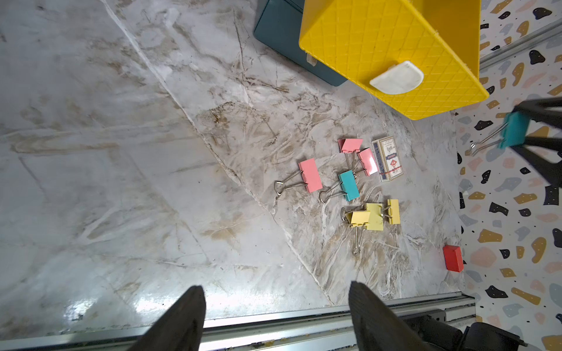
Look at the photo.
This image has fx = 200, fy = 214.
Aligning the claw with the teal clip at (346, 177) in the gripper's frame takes 13cm right and 7cm down.
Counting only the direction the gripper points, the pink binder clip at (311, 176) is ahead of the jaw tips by 23cm.
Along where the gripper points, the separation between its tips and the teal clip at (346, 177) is 27cm.
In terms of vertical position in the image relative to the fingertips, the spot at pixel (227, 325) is further down.
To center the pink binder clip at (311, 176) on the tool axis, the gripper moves 6cm right and 5cm down.
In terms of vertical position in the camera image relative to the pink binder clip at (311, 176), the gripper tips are further down.
